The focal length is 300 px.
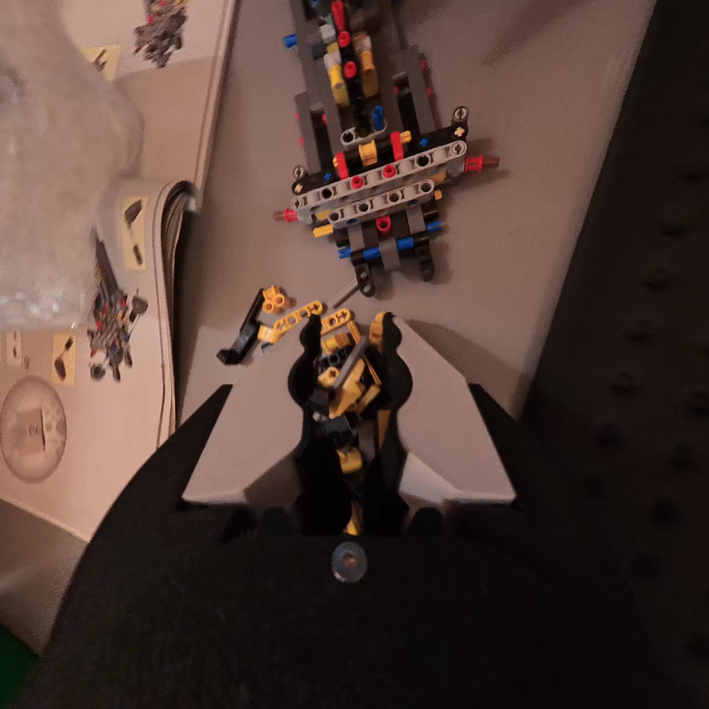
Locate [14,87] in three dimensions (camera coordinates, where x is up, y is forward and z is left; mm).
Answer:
(120, 134, 153)

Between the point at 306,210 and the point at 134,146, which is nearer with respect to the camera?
the point at 306,210

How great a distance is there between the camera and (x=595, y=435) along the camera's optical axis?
0.12 m

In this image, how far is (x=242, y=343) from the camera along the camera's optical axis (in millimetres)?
185

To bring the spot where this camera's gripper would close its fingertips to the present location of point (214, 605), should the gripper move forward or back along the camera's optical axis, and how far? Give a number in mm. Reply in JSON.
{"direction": "back", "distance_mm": 108}

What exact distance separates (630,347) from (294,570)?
0.14 m

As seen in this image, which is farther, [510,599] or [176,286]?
[176,286]

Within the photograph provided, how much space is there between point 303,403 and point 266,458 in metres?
0.03

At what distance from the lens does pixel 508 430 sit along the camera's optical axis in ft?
0.26

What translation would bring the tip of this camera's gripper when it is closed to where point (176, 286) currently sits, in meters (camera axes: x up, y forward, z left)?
(0.034, 0.057, 0.126)

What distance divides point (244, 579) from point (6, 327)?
259 mm

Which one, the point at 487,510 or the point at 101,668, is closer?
the point at 101,668

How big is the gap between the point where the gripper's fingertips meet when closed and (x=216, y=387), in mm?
110

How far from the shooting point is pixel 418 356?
0.11 m

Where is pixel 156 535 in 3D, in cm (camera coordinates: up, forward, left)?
(-3.4, 5.7, 3.8)

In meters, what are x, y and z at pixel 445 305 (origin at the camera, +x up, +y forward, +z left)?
(0.026, 0.159, -0.049)

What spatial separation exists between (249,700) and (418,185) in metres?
0.17

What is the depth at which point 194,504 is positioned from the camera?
6.2 centimetres

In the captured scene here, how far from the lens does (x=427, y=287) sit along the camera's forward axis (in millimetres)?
162

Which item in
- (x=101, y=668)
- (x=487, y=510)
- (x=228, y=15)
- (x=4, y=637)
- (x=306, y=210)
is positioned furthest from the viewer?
(x=4, y=637)

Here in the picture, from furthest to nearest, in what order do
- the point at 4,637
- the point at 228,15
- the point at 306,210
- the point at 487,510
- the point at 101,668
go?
the point at 4,637, the point at 228,15, the point at 306,210, the point at 487,510, the point at 101,668

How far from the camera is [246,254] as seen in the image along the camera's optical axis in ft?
0.64

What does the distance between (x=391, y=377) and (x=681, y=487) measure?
117mm

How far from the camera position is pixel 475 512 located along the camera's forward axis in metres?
0.06

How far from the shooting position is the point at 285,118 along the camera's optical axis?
0.619 ft

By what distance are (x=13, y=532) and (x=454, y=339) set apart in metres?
0.39

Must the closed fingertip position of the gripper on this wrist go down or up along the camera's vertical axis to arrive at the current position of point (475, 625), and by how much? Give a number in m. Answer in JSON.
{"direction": "down", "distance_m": 0.054}
